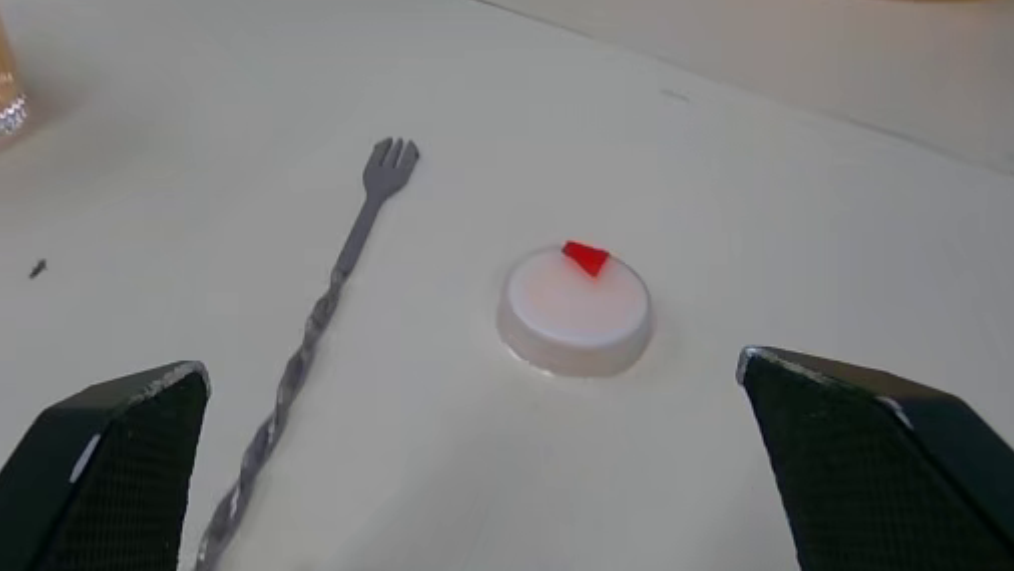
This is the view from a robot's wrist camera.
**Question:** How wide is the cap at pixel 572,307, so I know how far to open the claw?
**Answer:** 3.8 centimeters

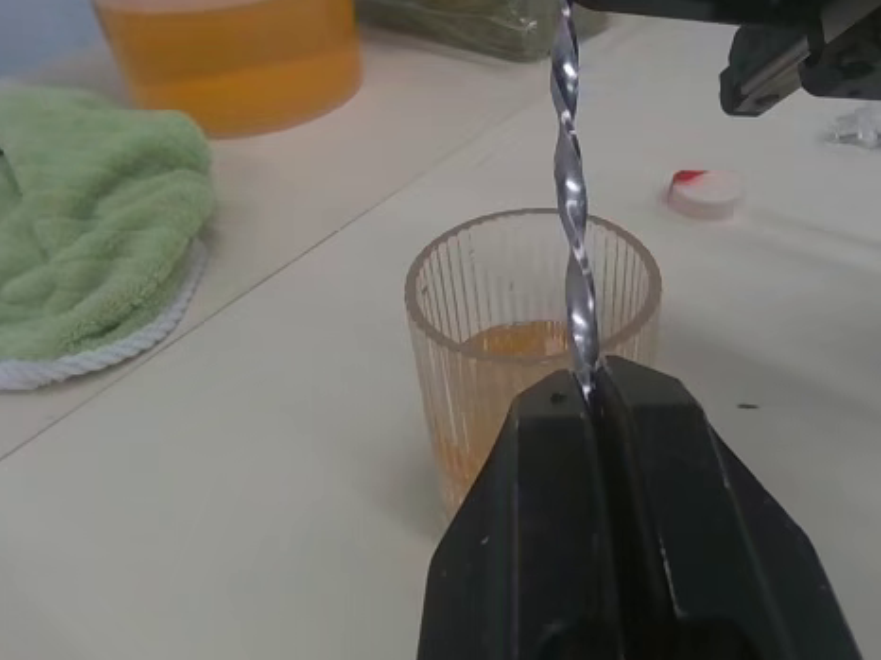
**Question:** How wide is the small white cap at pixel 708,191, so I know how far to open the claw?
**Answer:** 3.8 centimeters

